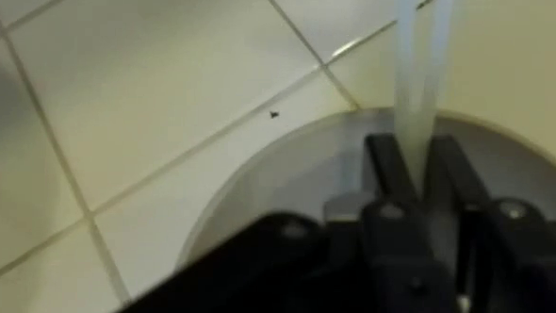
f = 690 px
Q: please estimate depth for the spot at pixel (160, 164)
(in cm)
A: 28 centimeters
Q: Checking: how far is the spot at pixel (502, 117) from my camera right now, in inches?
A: 10 inches
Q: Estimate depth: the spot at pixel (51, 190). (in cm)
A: 29 centimeters
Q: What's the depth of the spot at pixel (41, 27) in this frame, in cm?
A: 33 centimeters
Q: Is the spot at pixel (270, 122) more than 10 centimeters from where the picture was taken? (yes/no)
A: yes
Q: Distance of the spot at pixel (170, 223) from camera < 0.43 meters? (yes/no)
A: yes
